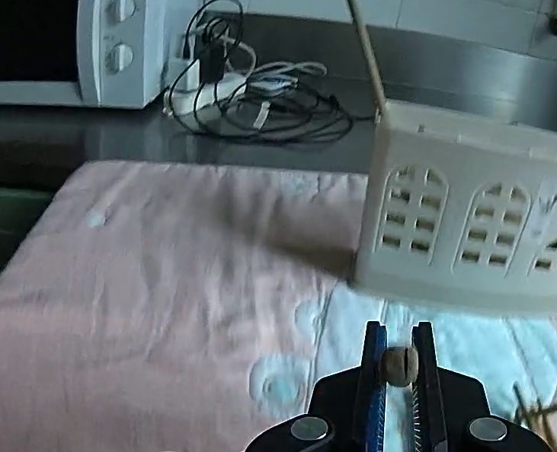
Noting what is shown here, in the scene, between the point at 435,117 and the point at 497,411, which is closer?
the point at 497,411

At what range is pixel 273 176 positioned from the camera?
0.536 meters

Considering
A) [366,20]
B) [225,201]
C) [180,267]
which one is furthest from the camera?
[366,20]

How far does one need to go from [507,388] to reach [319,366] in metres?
0.133

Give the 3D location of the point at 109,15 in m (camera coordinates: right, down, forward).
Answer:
(-0.270, -0.302, 0.623)

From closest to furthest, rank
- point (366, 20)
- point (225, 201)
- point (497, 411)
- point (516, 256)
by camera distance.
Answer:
point (497, 411), point (516, 256), point (225, 201), point (366, 20)

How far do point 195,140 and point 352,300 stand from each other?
1.246 ft

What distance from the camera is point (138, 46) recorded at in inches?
25.70

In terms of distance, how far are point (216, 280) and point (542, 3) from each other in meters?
0.986

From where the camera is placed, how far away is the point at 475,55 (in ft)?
3.117

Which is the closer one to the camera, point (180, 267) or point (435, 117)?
point (435, 117)

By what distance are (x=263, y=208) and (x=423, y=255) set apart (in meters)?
0.185

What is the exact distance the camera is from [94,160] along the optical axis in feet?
1.924

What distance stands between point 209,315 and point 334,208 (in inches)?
7.70

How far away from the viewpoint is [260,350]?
31.8 cm

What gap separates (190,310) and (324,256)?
0.133m

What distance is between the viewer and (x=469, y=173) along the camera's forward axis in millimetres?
298

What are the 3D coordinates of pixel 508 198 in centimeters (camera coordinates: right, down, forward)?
(15.9, -2.0, 30.0)

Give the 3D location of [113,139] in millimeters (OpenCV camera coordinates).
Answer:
(-243, -119, 643)

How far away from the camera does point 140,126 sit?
0.683 metres

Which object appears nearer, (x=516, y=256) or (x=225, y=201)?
(x=516, y=256)

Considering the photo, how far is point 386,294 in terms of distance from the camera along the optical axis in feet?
1.210

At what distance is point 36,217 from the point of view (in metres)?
0.604
